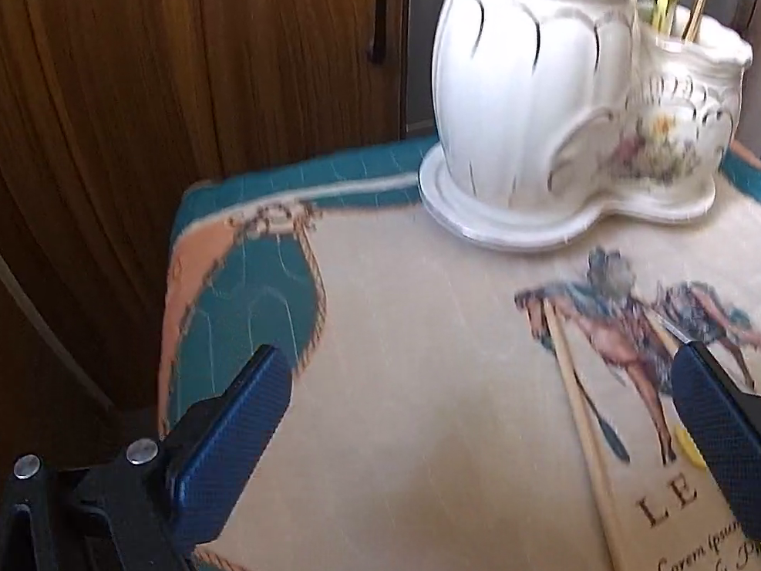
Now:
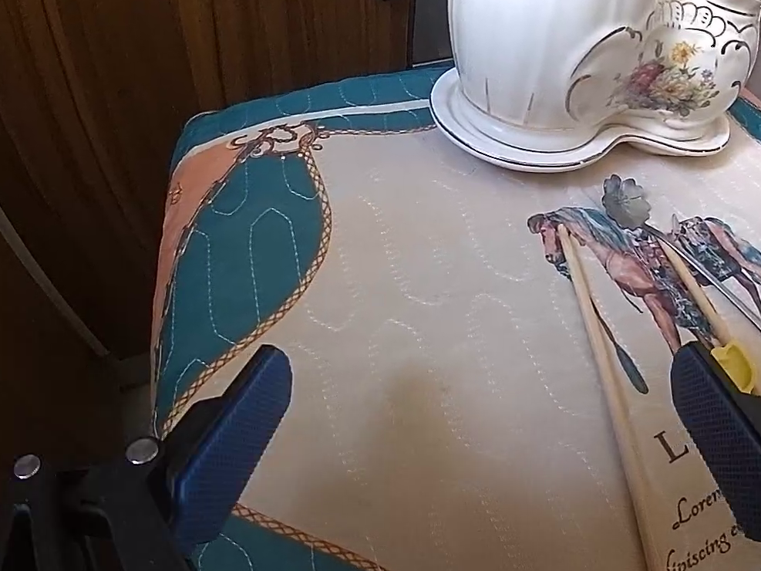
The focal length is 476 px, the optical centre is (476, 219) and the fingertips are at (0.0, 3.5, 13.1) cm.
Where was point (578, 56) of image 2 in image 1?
[558, 140]
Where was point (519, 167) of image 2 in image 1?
[505, 246]
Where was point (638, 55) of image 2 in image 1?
[618, 132]
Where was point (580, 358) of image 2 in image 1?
[564, 431]
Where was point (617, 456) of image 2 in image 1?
[598, 523]
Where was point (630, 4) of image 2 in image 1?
[608, 86]
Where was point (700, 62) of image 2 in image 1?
[681, 133]
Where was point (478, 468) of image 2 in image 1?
[465, 538]
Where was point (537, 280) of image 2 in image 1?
[522, 356]
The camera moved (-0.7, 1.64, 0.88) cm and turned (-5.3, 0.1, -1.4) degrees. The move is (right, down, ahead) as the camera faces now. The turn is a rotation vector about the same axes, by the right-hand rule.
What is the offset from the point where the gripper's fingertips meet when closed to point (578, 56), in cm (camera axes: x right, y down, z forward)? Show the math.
Match in image 1: (558, 140)
Lens distortion: too large to triangulate
Depth by eye ~ 17.7 cm
Right of the camera ~ 4.0 cm
Down from the camera ~ -6.4 cm
From the fingertips = (right, down, depth) - fingertips = (4.0, -6.4, 17.7) - (0.0, 3.5, 13.1) = (4.0, -9.9, 4.6) cm
Between the fingers? no
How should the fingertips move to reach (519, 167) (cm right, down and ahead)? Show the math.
Match in image 1: (505, 246)
Lens distortion: small
With the camera's turn undone = (505, 246) rotated by (5.3, -0.1, 1.4) degrees = (504, 203)
Parallax in y = 203 - 167 = 36 px
Pixels from centre = 203 - 219 = -16 px
Depth = (focal length * move down - pixels from centre * move ahead) / parallax = (476 * 1.64 - (-16) * 0.88) / 36 = (780.64 - (-14.08)) / 36 = 794.72 / 36 = 22.1 cm
Right of the camera = (x - centre x) * depth / focal length = (519 - 476) * 22.1 / 476 = 2.0 cm
Down from the camera = (y - centre y) * depth / focal length = (167 - 219) * 22.1 / 476 = -2.4 cm
From the fingertips = (right, down, depth) - fingertips = (2.0, -2.4, 22.1) - (0.0, 3.5, 13.1) = (2.0, -5.9, 9.0) cm
Between the fingers? no
